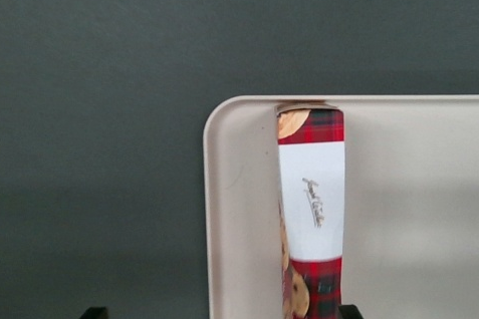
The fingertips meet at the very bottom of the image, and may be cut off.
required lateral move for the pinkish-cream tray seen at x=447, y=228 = right
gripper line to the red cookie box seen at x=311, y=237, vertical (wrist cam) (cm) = up: 1
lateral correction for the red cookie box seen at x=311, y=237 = right
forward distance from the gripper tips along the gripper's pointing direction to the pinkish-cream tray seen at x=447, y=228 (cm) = 14
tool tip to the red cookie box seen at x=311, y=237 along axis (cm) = 6
